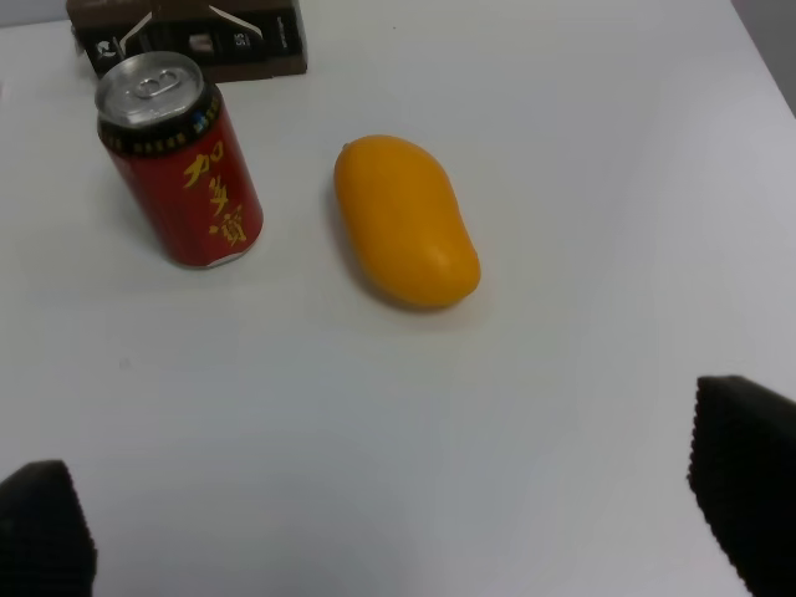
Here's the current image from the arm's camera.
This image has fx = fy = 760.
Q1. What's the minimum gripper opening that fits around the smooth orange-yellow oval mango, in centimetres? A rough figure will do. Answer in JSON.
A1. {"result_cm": 6}

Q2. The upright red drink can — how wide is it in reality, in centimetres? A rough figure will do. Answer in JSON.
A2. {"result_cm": 6}

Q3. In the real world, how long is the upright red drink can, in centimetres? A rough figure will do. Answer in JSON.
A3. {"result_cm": 12}

